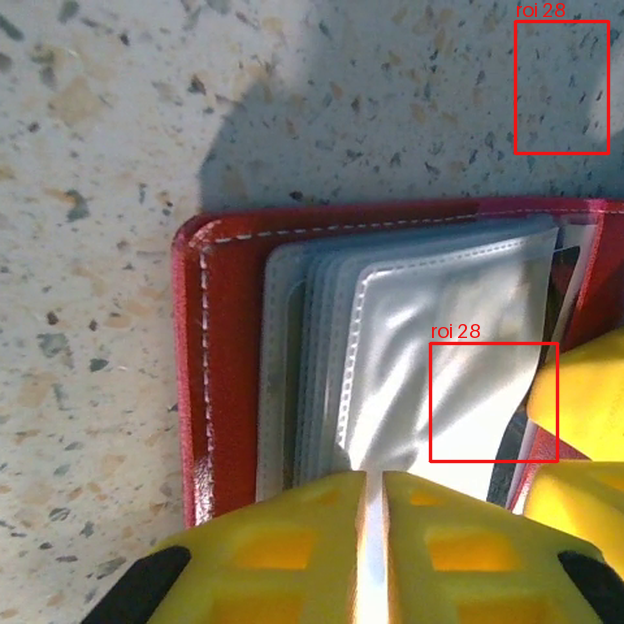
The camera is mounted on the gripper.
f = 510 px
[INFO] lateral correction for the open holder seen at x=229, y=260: Left.
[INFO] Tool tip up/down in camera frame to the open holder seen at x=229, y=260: Up.
